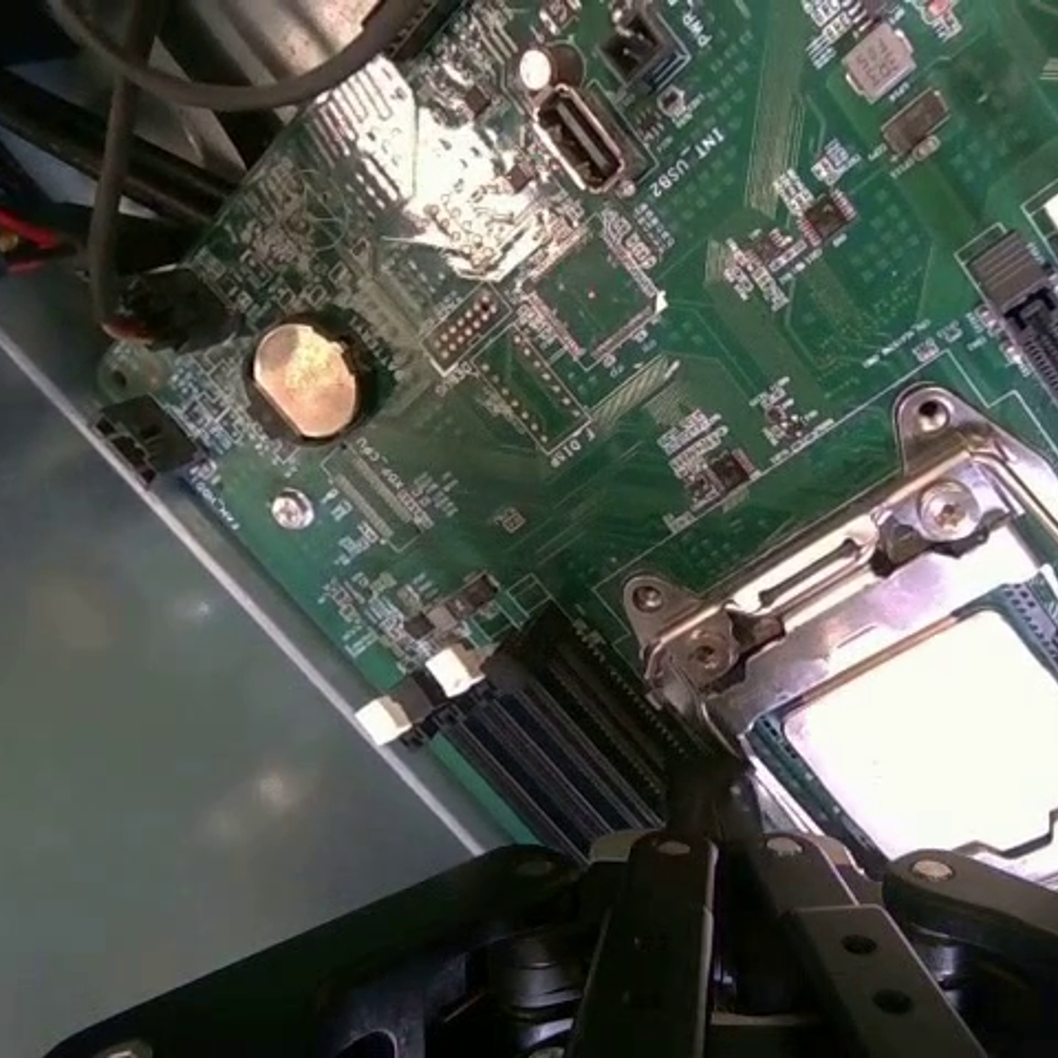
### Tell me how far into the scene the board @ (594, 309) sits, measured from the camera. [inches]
about 5in

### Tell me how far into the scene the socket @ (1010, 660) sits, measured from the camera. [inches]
about 5in

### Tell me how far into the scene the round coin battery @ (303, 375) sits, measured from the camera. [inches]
about 6in

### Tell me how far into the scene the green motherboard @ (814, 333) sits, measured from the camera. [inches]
about 5in

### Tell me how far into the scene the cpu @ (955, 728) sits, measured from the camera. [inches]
about 6in

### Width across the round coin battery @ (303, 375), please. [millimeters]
about 21mm

